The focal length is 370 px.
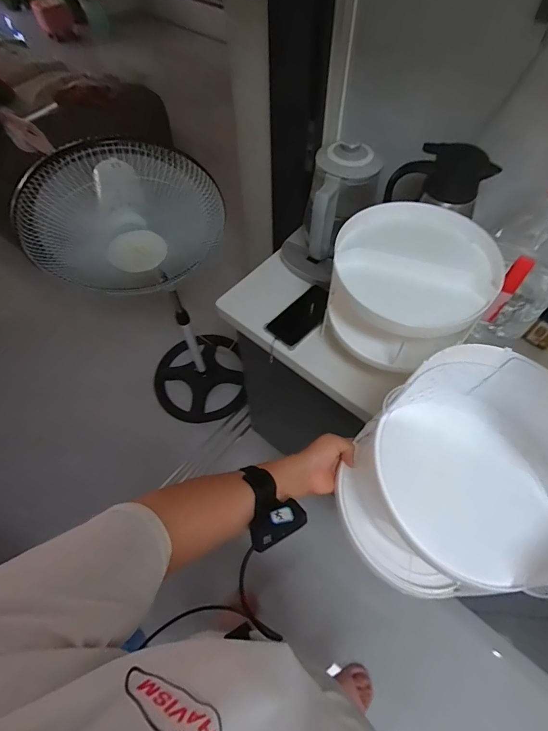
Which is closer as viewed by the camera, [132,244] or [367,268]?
[367,268]

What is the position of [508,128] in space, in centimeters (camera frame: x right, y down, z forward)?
(36.4, -36.7, 57.1)

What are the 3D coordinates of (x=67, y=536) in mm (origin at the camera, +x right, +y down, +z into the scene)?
(-182, 150, 335)

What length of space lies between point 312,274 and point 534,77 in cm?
46.0

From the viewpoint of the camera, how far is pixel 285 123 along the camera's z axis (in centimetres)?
80.1

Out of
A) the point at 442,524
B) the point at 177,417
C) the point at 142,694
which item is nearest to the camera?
the point at 142,694

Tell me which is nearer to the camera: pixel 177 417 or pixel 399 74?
pixel 399 74

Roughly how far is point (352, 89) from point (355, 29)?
8.8cm

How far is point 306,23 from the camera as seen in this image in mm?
649

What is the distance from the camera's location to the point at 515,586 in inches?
14.99

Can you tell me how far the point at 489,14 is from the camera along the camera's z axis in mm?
579

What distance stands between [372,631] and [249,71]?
1.862 m

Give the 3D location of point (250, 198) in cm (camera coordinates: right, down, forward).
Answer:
(-6.7, -47.2, 105.6)

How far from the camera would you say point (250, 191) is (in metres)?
1.041

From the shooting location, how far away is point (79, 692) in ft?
0.676

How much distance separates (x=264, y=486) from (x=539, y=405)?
34.9 centimetres

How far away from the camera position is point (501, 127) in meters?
0.576

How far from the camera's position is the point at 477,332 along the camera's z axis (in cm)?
73.4

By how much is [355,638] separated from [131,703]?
160.0 centimetres

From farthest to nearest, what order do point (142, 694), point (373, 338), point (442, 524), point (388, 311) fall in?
point (373, 338)
point (388, 311)
point (442, 524)
point (142, 694)

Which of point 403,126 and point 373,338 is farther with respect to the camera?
point 403,126

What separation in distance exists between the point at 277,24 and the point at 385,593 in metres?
1.795

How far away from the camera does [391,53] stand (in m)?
0.657
